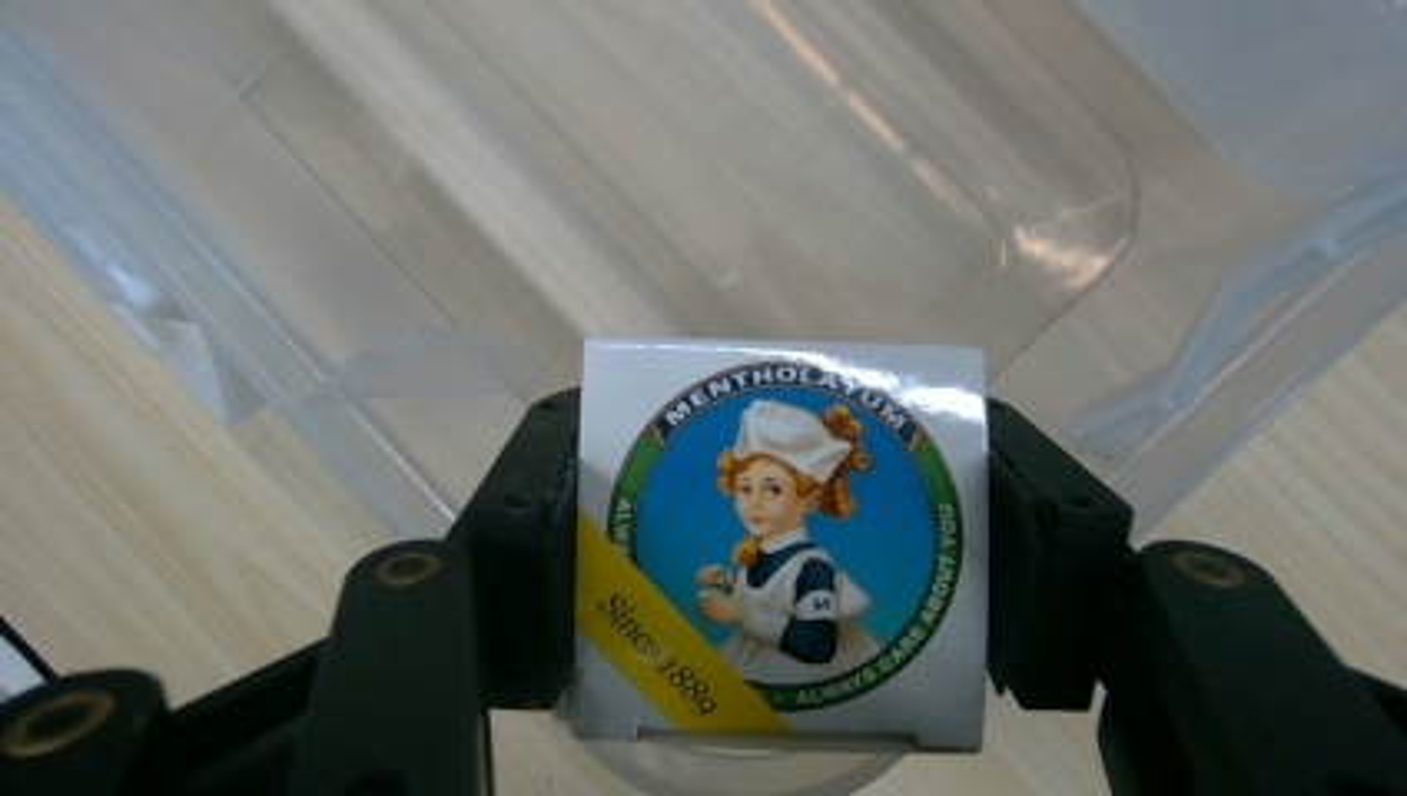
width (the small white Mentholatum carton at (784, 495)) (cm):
4.3
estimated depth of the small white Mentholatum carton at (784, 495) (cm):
7.5
